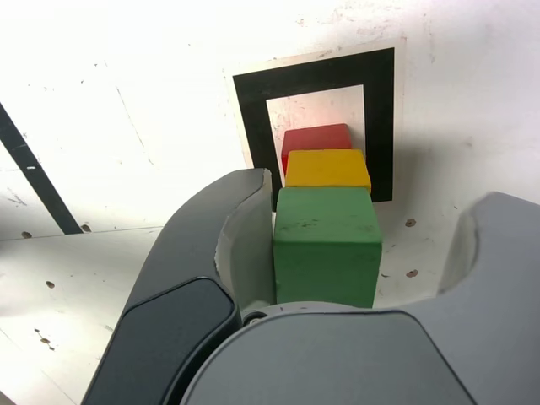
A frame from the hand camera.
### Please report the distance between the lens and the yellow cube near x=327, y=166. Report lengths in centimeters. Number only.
16.4

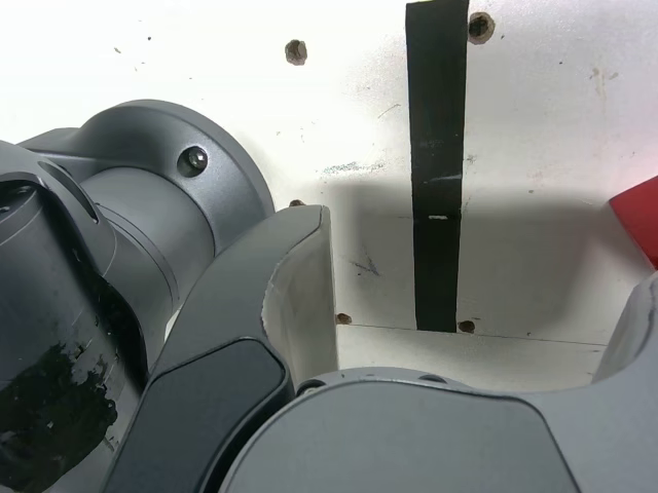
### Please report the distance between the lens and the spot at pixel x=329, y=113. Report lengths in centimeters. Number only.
15.9

